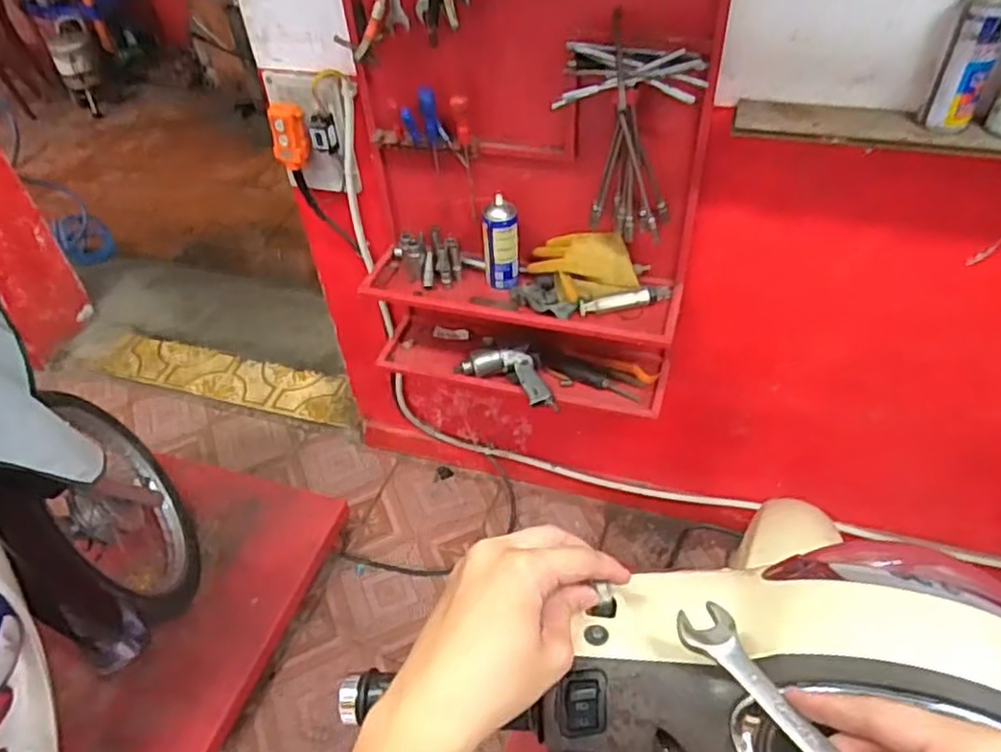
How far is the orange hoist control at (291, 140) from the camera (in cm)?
128.0
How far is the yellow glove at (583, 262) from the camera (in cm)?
125.9
